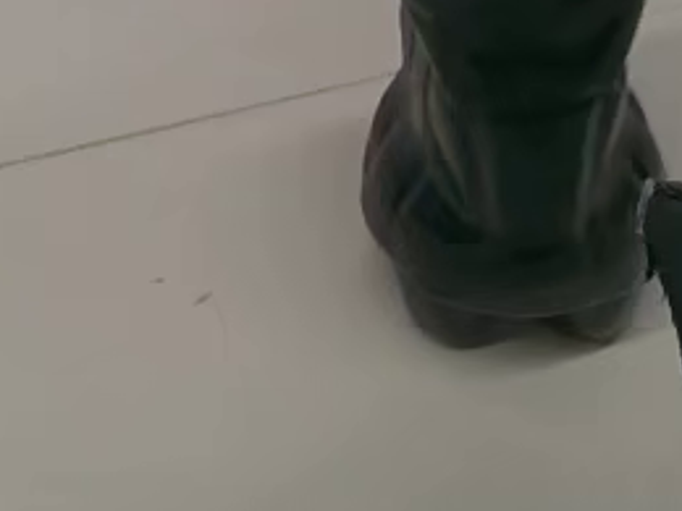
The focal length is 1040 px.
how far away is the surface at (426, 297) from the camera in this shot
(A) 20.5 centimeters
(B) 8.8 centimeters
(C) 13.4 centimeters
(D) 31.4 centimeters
A
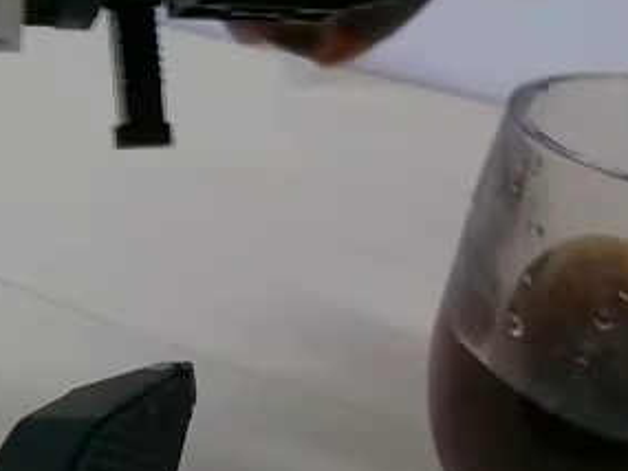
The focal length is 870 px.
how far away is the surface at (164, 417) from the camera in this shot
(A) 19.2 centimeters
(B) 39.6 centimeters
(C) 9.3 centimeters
C
